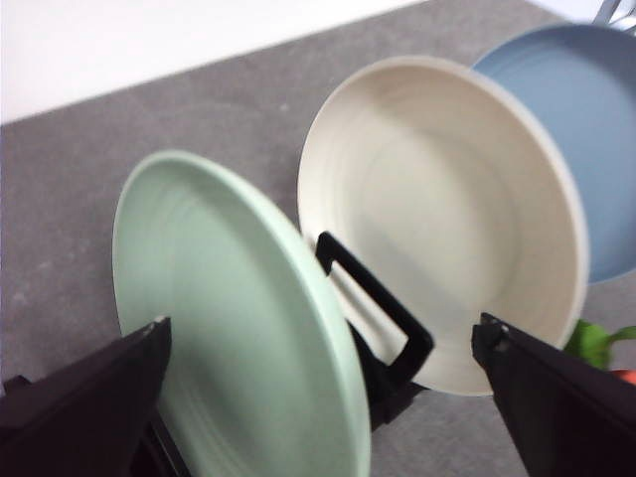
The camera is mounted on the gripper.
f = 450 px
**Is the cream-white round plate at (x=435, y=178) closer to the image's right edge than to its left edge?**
yes

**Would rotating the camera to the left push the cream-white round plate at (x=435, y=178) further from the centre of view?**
yes

